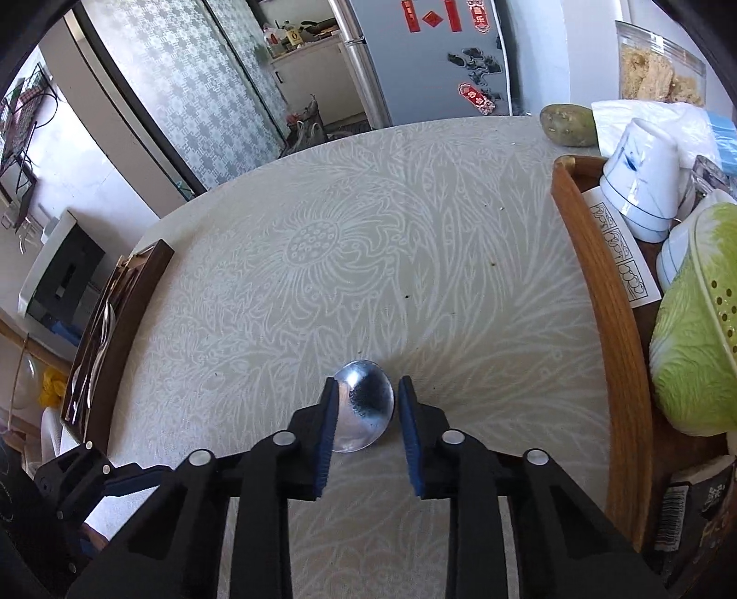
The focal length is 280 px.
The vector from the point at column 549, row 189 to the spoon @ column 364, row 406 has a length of 20 centimeters.
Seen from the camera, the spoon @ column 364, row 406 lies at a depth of 11 centimeters.
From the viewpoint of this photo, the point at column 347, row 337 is 16 centimeters away.
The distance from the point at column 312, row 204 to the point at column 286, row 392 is 17 centimeters.
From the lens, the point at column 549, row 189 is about 17 centimeters away.
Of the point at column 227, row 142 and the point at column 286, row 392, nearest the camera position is the point at column 286, row 392.
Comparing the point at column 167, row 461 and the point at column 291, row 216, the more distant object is the point at column 291, row 216.
